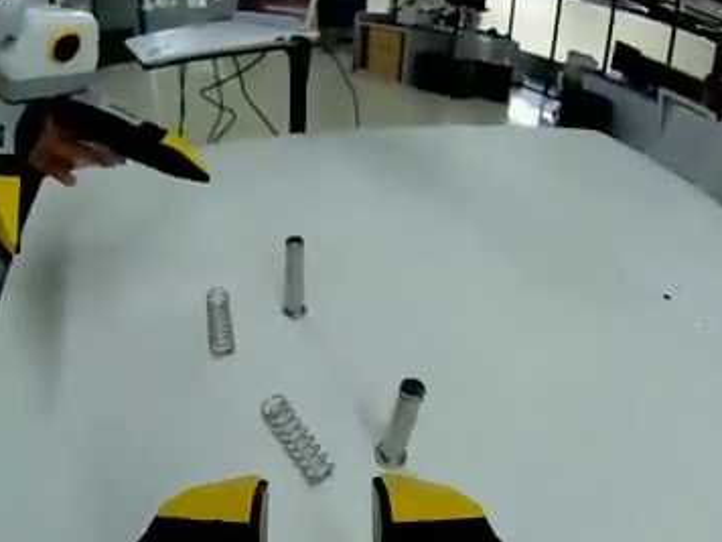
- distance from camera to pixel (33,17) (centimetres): 18
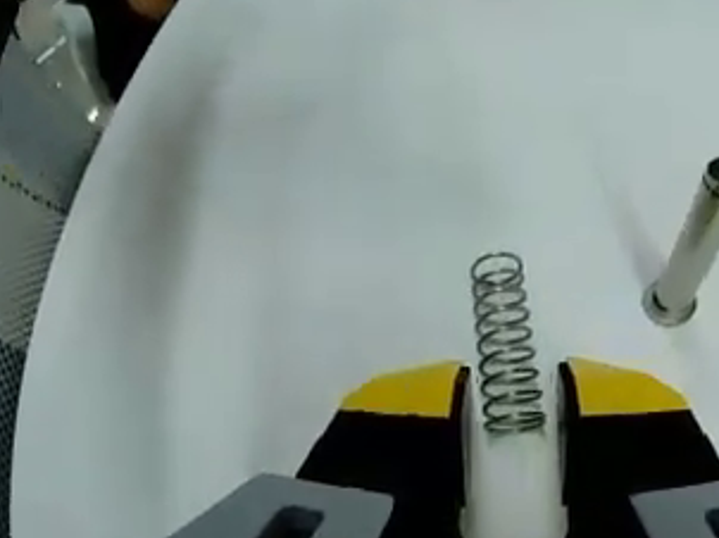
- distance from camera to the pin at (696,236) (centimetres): 10
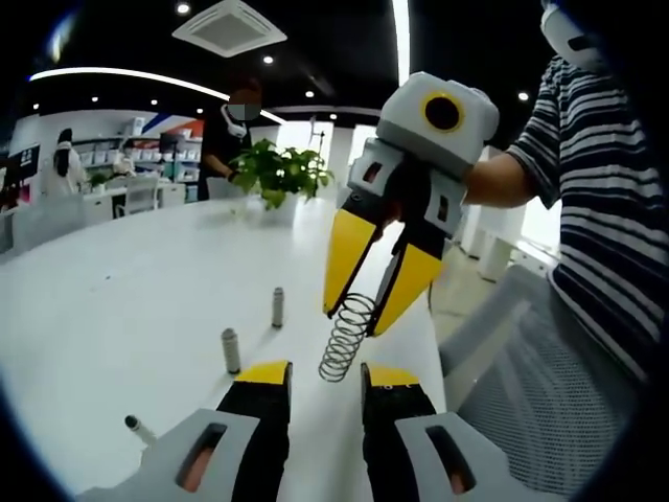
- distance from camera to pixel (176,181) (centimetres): 298
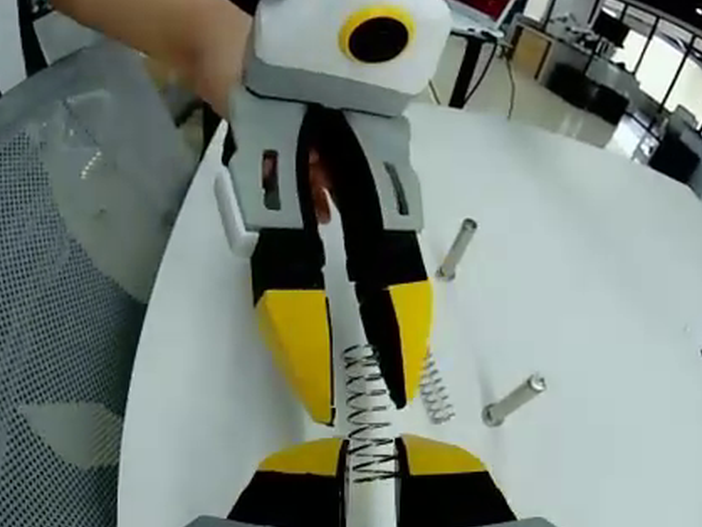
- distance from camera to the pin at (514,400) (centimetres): 18
